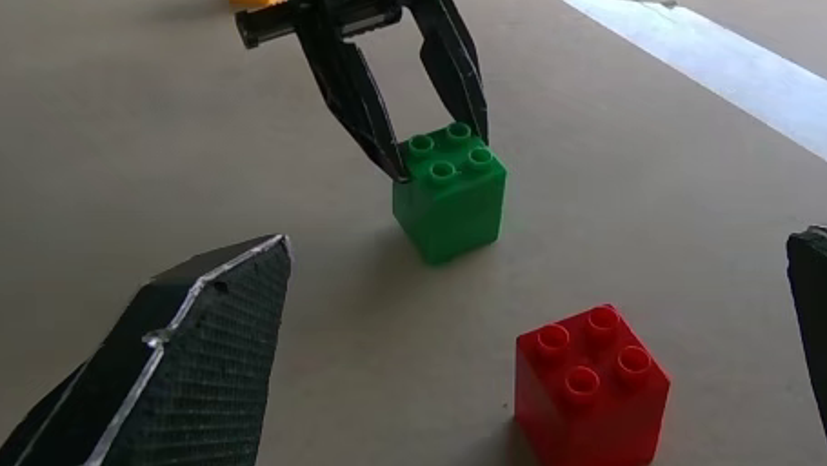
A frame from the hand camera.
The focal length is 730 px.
| grip width for the green cube at (448, 206) | 5 centimeters |
| the green cube at (448, 206)/the red cube at (589, 384) farther from lens | the green cube |
